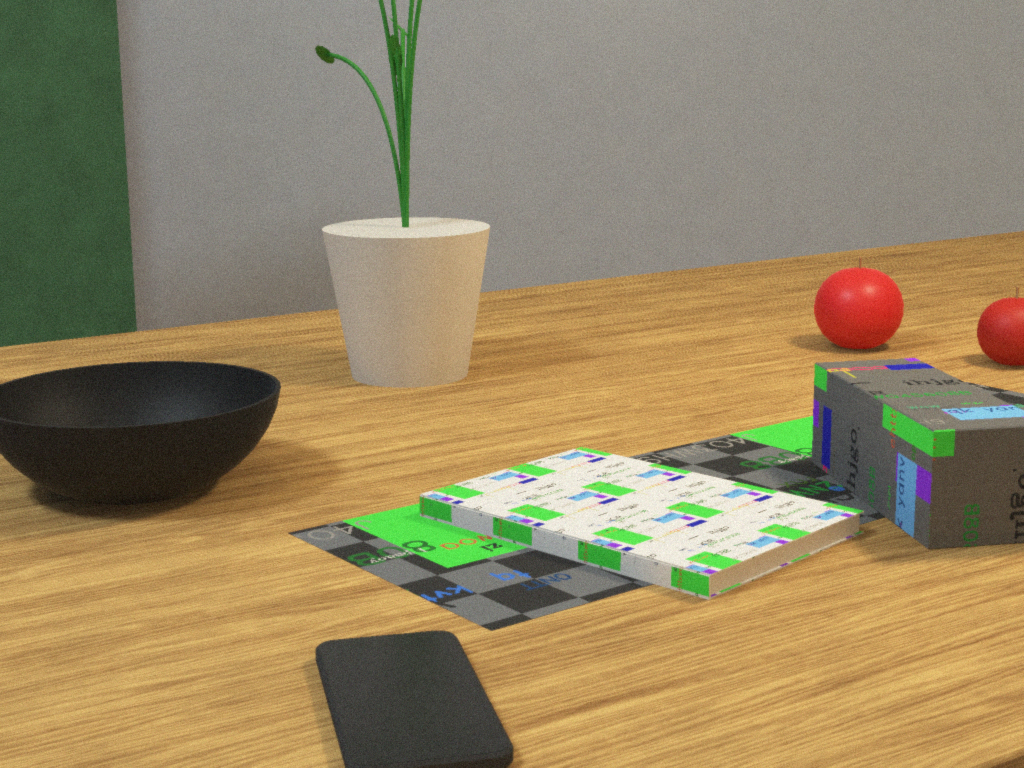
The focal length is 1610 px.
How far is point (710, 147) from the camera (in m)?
3.836
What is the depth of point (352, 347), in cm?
138.2
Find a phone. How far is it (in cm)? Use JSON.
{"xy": [410, 703], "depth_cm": 71.2}
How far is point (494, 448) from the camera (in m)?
1.170
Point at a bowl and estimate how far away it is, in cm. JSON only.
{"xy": [134, 449], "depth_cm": 98.2}
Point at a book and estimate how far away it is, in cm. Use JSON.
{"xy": [644, 519], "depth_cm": 95.2}
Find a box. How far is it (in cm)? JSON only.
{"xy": [922, 450], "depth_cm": 93.6}
